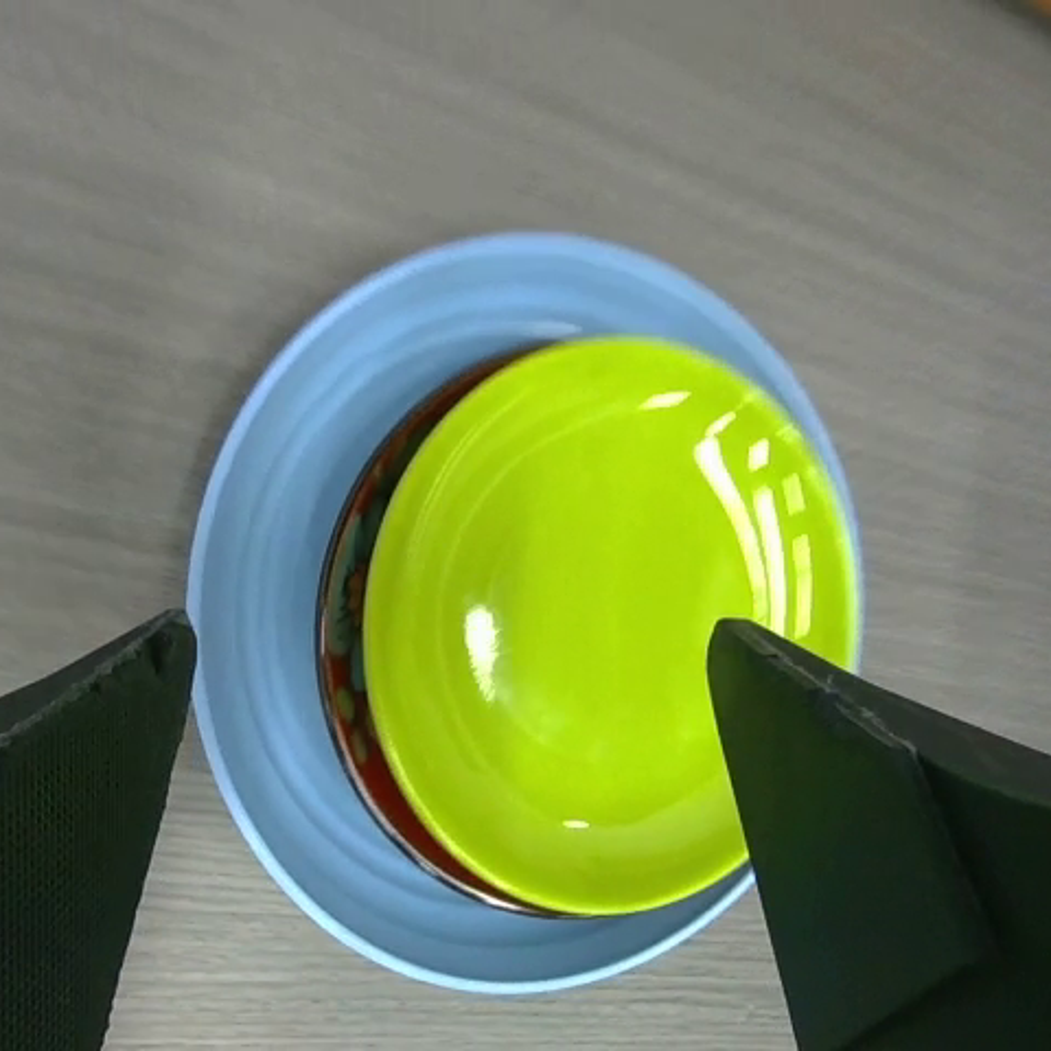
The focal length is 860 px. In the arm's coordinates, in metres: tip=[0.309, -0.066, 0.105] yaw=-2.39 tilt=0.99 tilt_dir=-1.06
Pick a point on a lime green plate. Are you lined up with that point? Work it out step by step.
Lime green plate: pixel (616, 498)
Spot straight below the gripper: (378, 624)
Offset right in the picture ≈ 0.066 m
Offset up in the picture ≈ 0.033 m
Picture right, in the arm's axes = (cos(yaw), sin(yaw)) = (cos(-2.39), sin(-2.39)) = (-0.731, -0.683)
Picture up, in the arm's axes = (-sin(yaw), cos(yaw)) = (0.683, -0.731)
Move = offset right * picture right + offset up * picture up = 0.066 * (-0.731, -0.683) + 0.033 * (0.683, -0.731) = (-0.026, -0.069) m
New position = tip + move = (0.309, -0.066) + (-0.026, -0.069) = (0.283, -0.135) m
Length of the move = sqrt((-0.026)^2 + (-0.069)^2) = 0.074 m
Lined up (within 0.02 m)? 0.074 >= 0.02, so no
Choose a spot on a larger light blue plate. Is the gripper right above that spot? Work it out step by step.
Larger light blue plate: pixel (456, 305)
Spot straight below the gripper: (378, 624)
Offset right in the picture ≈ 0.024 m
Offset up in the picture ≈ 0.084 m
Picture right, in the arm's axes = (cos(yaw), sin(yaw)) = (cos(-2.39), sin(-2.39)) = (-0.731, -0.683)
Picture up, in the arm's axes = (-sin(yaw), cos(yaw)) = (0.683, -0.731)
Move = offset right * picture right + offset up * picture up = 0.024 * (-0.731, -0.683) + 0.084 * (0.683, -0.731) = (0.040, -0.078) m
New position = tip + move = (0.309, -0.066) + (0.040, -0.078) = (0.349, -0.144) m
Length of the move = sqrt(0.040^2 + (-0.078)^2) = 0.088 m
Lined up (within 0.02 m)? 0.088 >= 0.02, so no
